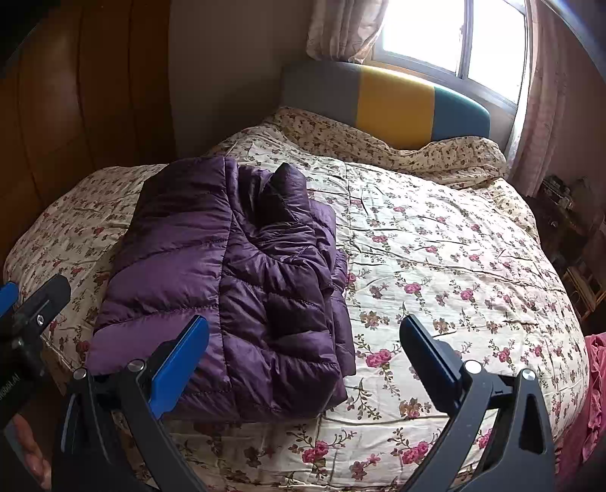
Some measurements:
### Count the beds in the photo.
There is one bed.

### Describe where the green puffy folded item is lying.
It's purple, not green, and lies on the bed.

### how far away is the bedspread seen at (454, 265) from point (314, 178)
approximately 34.5 cm

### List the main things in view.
Bed, floral bedspread, folded puffy item, headboard, window, curtains, gripper jaws

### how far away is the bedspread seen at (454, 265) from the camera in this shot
approximately 34.3 cm

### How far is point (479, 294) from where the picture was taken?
approximately 29.6 cm

